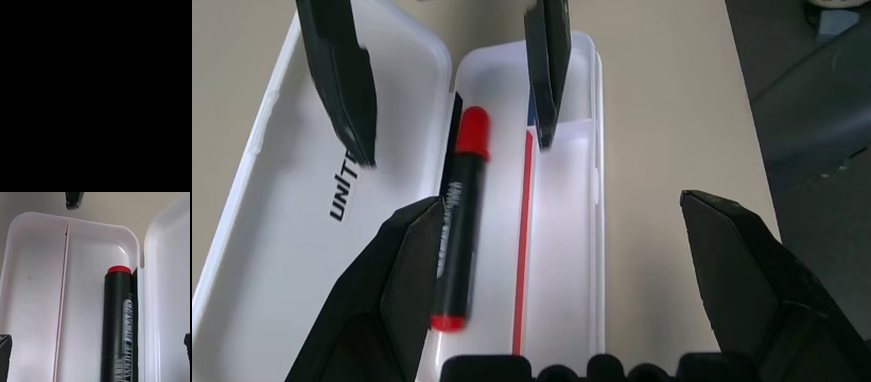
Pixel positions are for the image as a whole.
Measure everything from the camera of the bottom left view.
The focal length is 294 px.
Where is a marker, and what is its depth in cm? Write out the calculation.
Position in the image: (116, 365)
Opposite edges: (101, 365), (131, 366)
Span in pixels = √((131 − 101)² + (366 − 365)²) = 30 px
True span ≈ 1.7 cm
Distance = focal length × true span / span in pixels = 294 × 1.7 / 30 = 16.7 cm
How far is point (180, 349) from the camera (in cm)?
15.3
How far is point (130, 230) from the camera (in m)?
0.208
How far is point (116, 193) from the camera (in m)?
0.218
